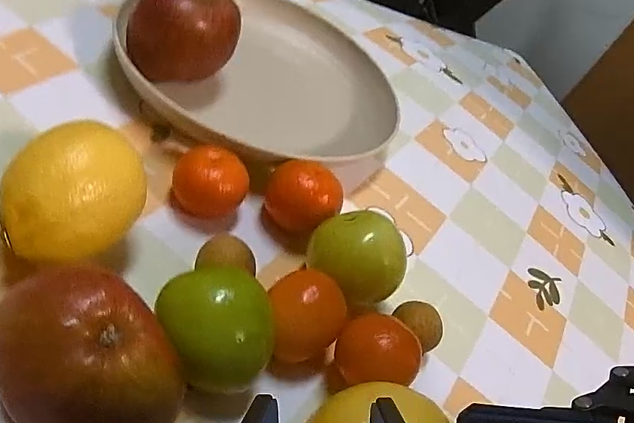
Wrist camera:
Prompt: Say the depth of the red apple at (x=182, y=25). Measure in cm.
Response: 26.6 cm.

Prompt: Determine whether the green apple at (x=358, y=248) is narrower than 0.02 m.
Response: No.

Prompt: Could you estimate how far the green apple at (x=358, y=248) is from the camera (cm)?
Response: 24.2 cm, roughly.

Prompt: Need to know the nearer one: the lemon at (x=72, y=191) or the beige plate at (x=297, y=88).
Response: Going with the lemon.

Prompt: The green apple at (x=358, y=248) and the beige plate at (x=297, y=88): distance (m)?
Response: Roughly 0.169 m.

